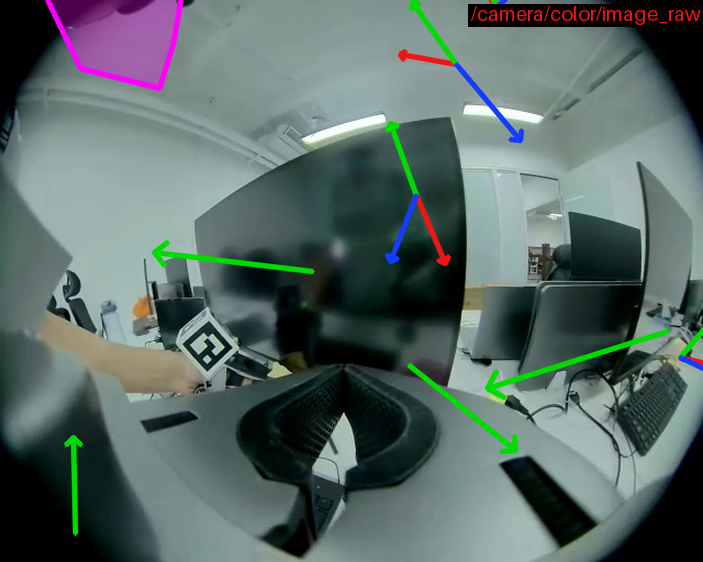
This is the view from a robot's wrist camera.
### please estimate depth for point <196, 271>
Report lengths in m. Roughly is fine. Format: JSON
{"estimate_m": 1.67}

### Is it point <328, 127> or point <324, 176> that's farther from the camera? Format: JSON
{"estimate": "point <328, 127>"}

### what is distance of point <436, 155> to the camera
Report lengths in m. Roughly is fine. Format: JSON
{"estimate_m": 0.13}

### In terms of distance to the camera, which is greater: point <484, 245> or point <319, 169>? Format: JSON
{"estimate": "point <484, 245>"}

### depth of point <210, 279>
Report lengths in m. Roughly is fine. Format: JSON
{"estimate_m": 0.38}

